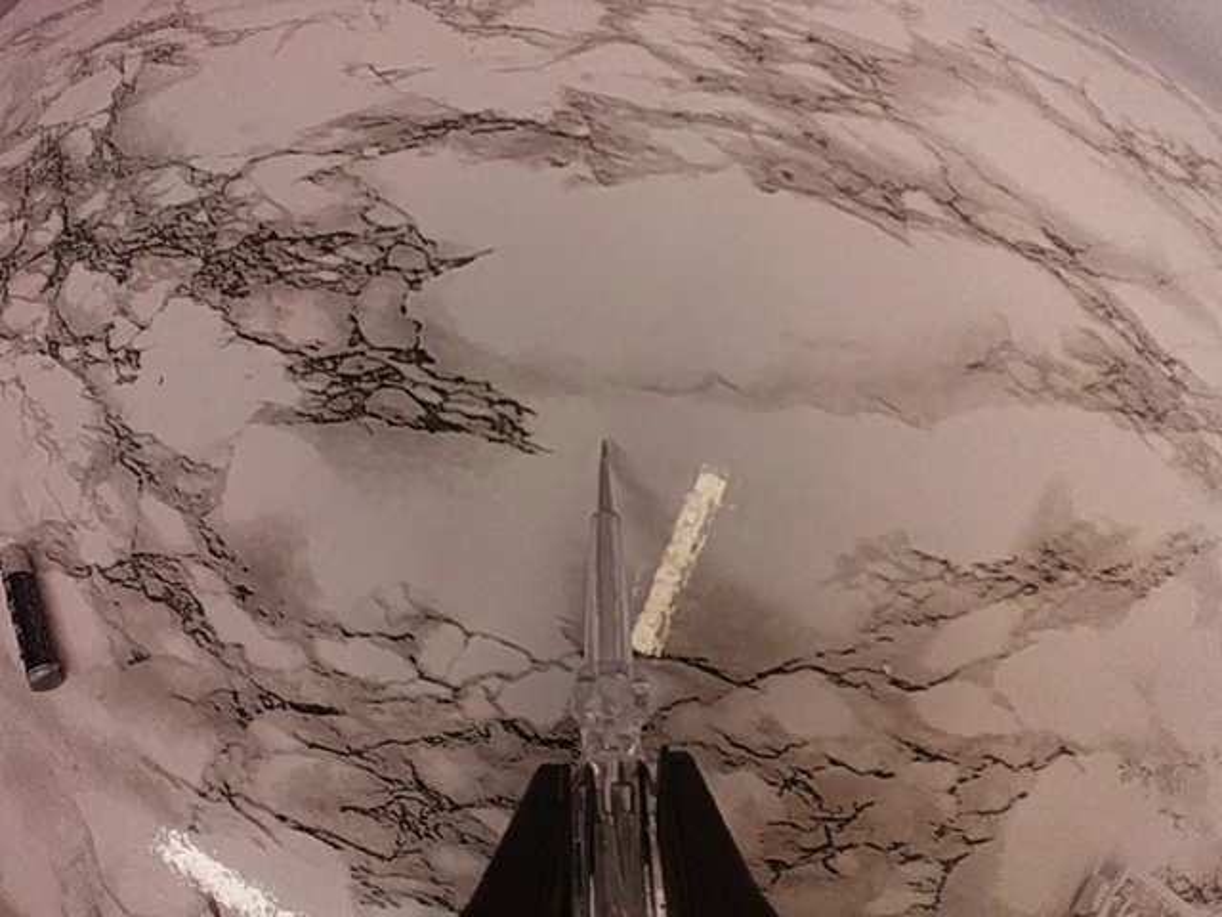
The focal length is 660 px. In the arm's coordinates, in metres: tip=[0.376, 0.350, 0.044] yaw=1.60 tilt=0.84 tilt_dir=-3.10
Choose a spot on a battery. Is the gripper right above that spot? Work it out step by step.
Battery: pixel (35, 644)
Going straight down, the gripper lands at: (610, 764)
Offset right in the picture: about -0.152 m
Offset up in the picture: about 0.012 m
Picture right, in the arm's axes = (cos(yaw), sin(yaw)) = (cos(1.60), sin(1.60)) = (-0.029, 1.000)
Picture up, in the arm's axes = (-sin(yaw), cos(yaw)) = (-1.000, -0.029)
Move = offset right * picture right + offset up * picture up = -0.152 * (-0.029, 1.000) + 0.012 * (-1.000, -0.029) = (-0.008, -0.152) m
Goal = tip + move = (0.376, 0.350) + (-0.008, -0.152) = (0.368, 0.198) m
Length of the move = sqrt((-0.008)^2 + (-0.152)^2) = 0.152 m
Lined up (within 0.02 m)? 0.152 >= 0.02, so no
